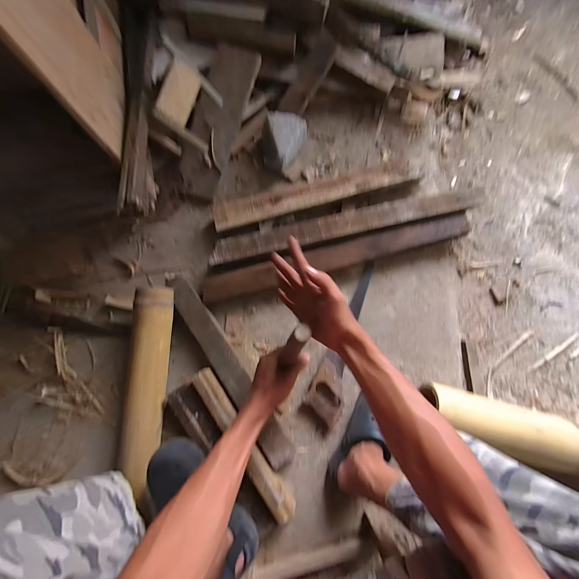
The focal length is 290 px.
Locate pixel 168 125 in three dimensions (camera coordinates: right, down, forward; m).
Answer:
(-0.275, -0.376, 0.677)

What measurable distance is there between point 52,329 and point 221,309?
1.323ft

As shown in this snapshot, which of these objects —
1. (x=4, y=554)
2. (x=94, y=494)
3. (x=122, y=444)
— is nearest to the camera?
(x=4, y=554)

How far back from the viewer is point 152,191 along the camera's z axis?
782 mm

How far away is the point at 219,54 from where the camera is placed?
0.815 metres

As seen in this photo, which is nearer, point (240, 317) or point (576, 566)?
point (576, 566)

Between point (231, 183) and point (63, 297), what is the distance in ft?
1.716

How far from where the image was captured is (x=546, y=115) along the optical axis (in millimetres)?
888

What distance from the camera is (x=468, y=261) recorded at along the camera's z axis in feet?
2.579

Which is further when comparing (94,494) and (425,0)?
(425,0)

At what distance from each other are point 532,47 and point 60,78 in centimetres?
134.9

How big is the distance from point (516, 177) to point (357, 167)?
494 millimetres

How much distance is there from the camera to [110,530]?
1.246 ft

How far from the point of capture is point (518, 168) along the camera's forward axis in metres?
0.860

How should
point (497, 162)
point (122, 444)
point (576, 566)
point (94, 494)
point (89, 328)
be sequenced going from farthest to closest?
point (497, 162), point (89, 328), point (122, 444), point (94, 494), point (576, 566)

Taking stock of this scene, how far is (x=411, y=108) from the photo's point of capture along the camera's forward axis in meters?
0.858

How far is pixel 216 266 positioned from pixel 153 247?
200 mm

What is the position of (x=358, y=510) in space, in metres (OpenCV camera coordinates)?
(0.160, 0.512, 0.638)

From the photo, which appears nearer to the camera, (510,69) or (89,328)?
(89,328)

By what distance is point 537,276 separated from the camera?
0.789 metres

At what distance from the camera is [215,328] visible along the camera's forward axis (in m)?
0.689

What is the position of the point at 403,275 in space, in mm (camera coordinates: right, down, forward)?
(311, -36, 761)

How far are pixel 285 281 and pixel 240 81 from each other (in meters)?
0.652
